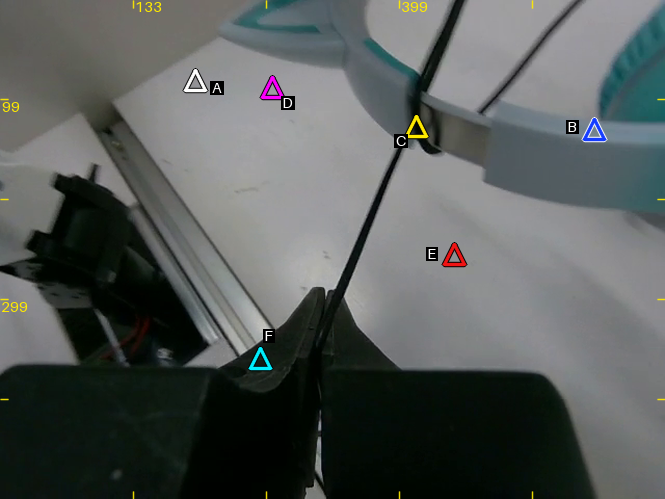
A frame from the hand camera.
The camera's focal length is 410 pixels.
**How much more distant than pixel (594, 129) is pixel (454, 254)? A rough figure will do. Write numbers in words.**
Twelve inches

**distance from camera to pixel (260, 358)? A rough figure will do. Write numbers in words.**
Three inches

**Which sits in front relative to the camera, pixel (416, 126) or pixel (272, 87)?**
Pixel (416, 126)

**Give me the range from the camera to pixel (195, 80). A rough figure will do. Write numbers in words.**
Twenty-two inches

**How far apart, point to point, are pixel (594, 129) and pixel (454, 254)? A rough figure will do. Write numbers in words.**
Twelve inches

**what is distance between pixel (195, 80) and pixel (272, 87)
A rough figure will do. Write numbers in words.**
Five inches

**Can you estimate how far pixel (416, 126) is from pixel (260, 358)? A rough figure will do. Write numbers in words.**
Three inches

